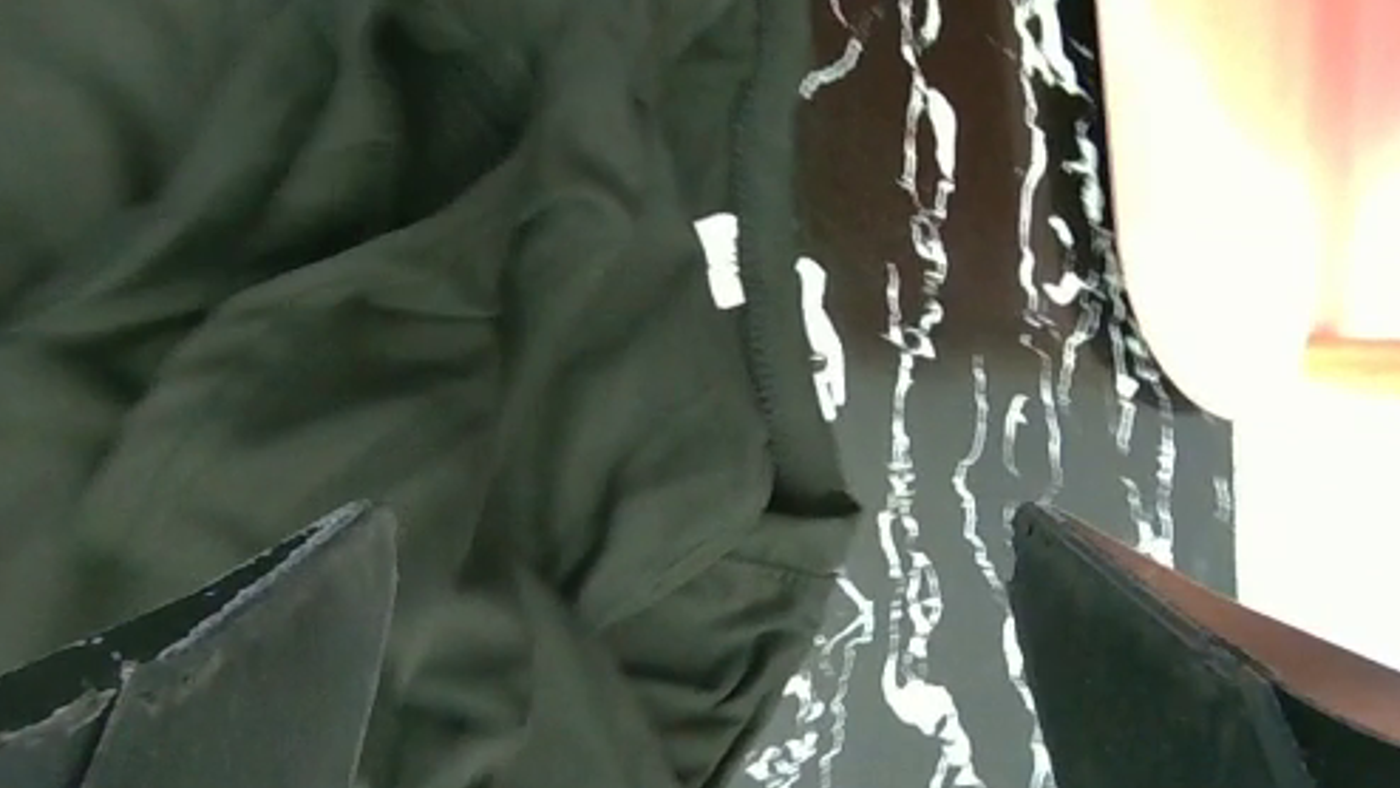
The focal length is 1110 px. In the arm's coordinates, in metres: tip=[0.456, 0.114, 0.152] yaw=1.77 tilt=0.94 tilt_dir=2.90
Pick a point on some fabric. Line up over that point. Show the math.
Fabric: at (264, 143)
Where the gripper would land: (477, 467)
Gap right in the picture ≈ -0.037 m
Gap up in the picture ≈ 0.066 m
Picture right, in the arm's axes = (cos(yaw), sin(yaw)) = (cos(1.77), sin(1.77)) = (-0.198, 0.980)
Picture up, in the arm's axes = (-sin(yaw), cos(yaw)) = (-0.980, -0.198)
Move = gap right × picture right + gap up × picture up = -0.037 × (-0.198, 0.980) + 0.066 × (-0.980, -0.198) = (-0.057, -0.049) m
Goal = tip + move = (0.456, 0.114) + (-0.057, -0.049) = (0.399, 0.065) m
Distance to move = √((-0.057)² + (-0.049)²) = 0.075 m
Lined up already (within 0.02 m)? 0.075 ≥ 0.02, so no
